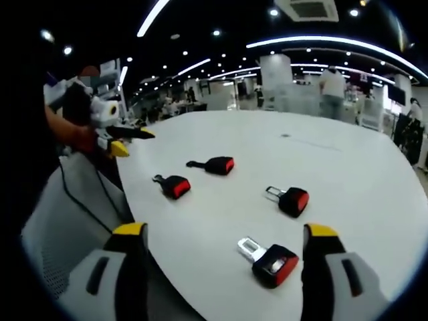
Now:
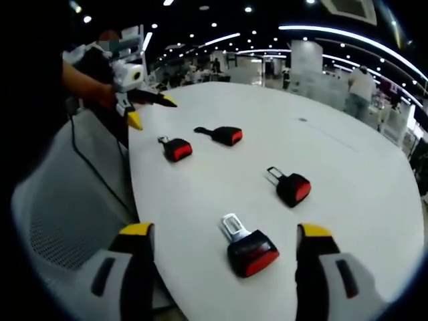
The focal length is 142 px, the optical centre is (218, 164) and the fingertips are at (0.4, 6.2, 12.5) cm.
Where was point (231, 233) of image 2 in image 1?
[251, 253]
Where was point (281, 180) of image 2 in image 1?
[281, 196]
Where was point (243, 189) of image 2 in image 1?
[249, 212]
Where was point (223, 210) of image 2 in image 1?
[235, 236]
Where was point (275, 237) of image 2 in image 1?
[289, 246]
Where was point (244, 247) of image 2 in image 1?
[267, 262]
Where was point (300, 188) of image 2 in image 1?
[300, 199]
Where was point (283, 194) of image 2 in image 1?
[286, 208]
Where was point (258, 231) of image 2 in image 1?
[275, 245]
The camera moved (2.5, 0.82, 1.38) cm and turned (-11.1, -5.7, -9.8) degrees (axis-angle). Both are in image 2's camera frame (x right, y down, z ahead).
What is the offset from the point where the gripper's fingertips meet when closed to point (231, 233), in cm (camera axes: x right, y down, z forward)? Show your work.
Match in image 1: (251, 253)
Lens distortion: significant, but it mostly cancels in the depth
Corrected for the turn = (251, 253) rotated by (11.1, 5.7, 9.8) degrees = (250, 225)
Shift in x = 250 - 231 = 19 px
Pixels from centre = 250 - 218 = 32 px
Depth = (focal length * move right - pixels from centre * move ahead) / shift = (142 * 2.5 - 32 * 1.38) / 19 = (355 - 44.16) / 19 = 310.84 / 19 = 16.4 cm
Right of the camera ~ 1.7 cm
Down from the camera ~ 8.7 cm
From the fingertips = (right, down, depth) - fingertips = (1.7, 8.7, 16.4) - (0.4, 6.2, 12.5) = (1.3, 2.5, 3.9) cm
Between the fingers? no
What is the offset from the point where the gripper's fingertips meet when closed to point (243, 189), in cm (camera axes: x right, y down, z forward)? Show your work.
Match in image 1: (249, 212)
Lens distortion: small
Corrected for the turn = (249, 212) rotated by (11.1, 5.7, 9.8) degrees = (256, 189)
Shift in x = 256 - 243 = 13 px
Pixels from centre = 256 - 218 = 38 px
Depth = (focal length * move right - pixels from centre * move ahead) / shift = (142 * 2.5 - 38 * 1.38) / 13 = (355 - 52.44) / 13 = 302.56 / 13 = 23.3 cm
Right of the camera ~ 4.3 cm
Down from the camera ~ 4.3 cm
From the fingertips = (right, down, depth) - fingertips = (4.3, 4.3, 23.3) - (0.4, 6.2, 12.5) = (3.9, -1.9, 10.8) cm
Between the fingers? no
